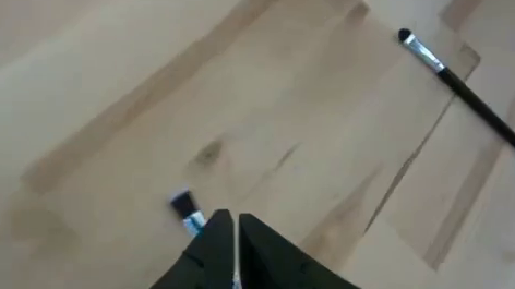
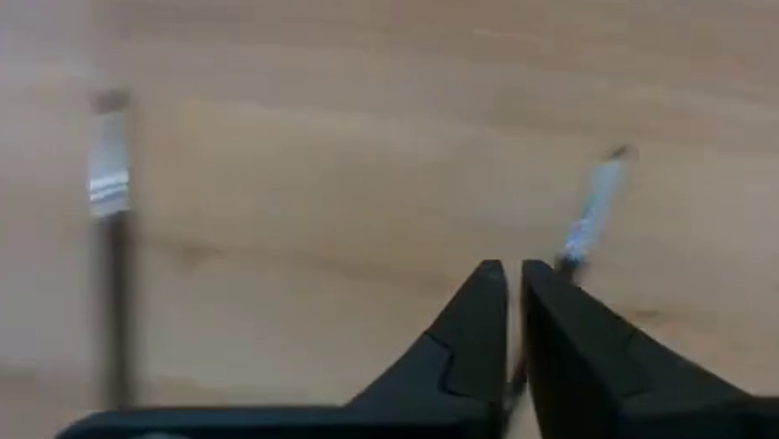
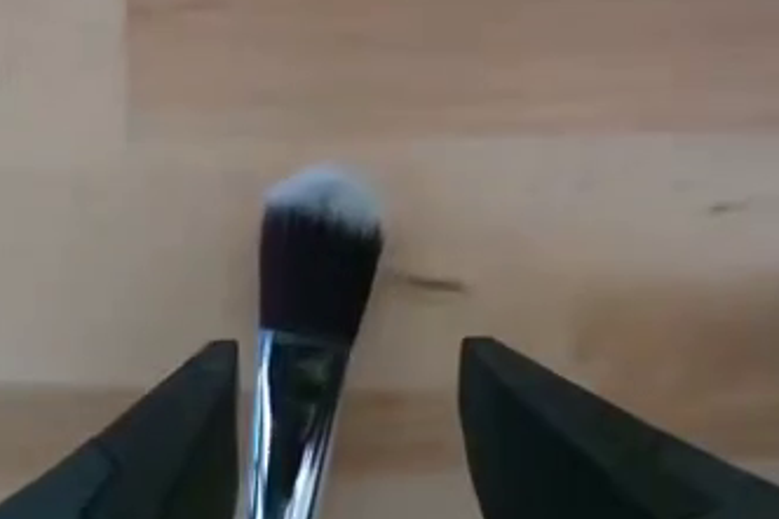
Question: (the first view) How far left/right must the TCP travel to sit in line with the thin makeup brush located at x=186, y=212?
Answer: 2.0 cm left

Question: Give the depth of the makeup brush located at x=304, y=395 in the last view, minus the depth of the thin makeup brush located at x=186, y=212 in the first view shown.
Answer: -3.2 cm

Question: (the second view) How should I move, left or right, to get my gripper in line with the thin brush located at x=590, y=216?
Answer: right

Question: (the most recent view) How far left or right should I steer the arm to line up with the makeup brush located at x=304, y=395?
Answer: 0.8 cm left

